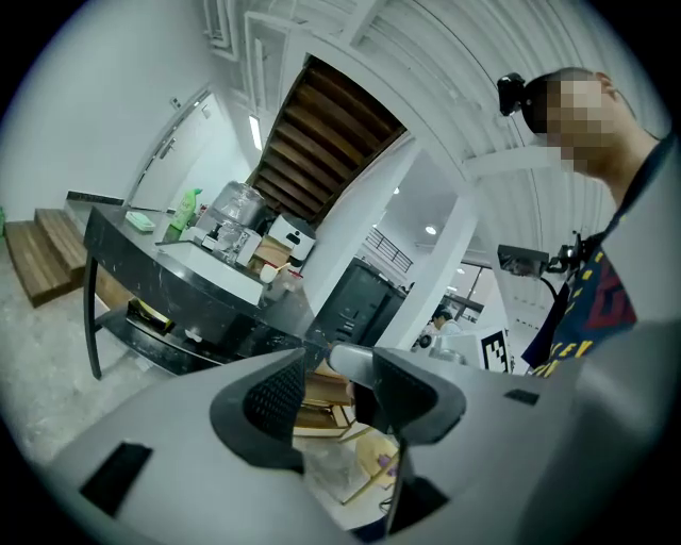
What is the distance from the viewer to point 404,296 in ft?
5.920

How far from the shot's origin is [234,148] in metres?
2.800

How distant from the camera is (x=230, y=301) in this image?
0.423 metres

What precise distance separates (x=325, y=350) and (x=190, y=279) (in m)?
0.488

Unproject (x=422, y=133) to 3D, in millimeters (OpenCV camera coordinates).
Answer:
(778, -1296, 1127)

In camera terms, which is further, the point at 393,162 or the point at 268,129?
the point at 268,129

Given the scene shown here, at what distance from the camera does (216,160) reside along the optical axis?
2.504m

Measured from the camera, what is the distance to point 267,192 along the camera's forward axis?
2.422 metres

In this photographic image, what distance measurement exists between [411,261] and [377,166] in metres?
4.463

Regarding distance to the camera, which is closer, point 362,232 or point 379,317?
point 362,232

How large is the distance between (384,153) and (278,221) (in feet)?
5.251

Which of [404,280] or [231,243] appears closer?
[231,243]

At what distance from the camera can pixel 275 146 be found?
5.793ft

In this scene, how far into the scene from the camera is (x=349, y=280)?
1.430m

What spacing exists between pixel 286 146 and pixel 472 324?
763.6cm

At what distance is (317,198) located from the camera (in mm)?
2374

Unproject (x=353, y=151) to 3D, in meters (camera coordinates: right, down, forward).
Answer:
(0.172, -1.482, 1.706)

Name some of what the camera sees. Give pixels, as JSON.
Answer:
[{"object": "soap", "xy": [142, 221]}]
